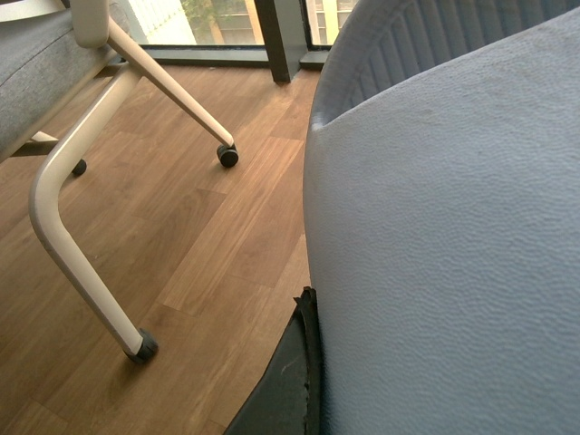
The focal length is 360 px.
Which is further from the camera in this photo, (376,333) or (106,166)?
(106,166)

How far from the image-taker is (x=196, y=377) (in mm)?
600

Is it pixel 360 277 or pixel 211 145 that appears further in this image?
pixel 211 145

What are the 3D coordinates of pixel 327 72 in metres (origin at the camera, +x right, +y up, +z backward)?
(0.009, 0.037, -0.089)

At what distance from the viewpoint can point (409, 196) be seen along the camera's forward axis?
6.5 cm

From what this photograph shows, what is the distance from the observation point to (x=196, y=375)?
603 millimetres

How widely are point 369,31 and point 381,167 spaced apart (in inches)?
1.42

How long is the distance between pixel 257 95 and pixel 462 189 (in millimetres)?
1210

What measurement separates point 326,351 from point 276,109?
43.14 inches

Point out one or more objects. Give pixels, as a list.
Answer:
- white-legged chair (51,217)

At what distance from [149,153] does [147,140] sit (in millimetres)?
80

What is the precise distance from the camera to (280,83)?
1213 mm

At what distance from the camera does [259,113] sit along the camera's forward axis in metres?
1.108

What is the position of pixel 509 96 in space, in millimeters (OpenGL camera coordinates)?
(37, 21, -60)

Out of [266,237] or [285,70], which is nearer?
[266,237]

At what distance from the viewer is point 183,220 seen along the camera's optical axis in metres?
0.847

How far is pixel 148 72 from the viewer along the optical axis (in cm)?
61.0

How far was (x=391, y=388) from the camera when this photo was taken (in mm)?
63
